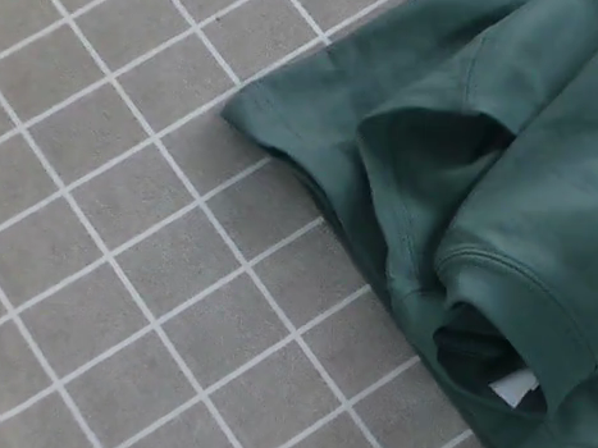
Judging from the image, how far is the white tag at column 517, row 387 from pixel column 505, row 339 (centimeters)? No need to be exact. 2 centimeters
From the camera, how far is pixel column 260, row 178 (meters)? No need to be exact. 0.53 meters
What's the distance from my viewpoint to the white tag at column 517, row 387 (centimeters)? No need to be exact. 46 centimeters
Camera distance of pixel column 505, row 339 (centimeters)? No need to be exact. 47 centimeters
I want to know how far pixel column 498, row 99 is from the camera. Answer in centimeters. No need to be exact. 49 centimeters
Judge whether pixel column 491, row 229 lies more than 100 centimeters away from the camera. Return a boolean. false
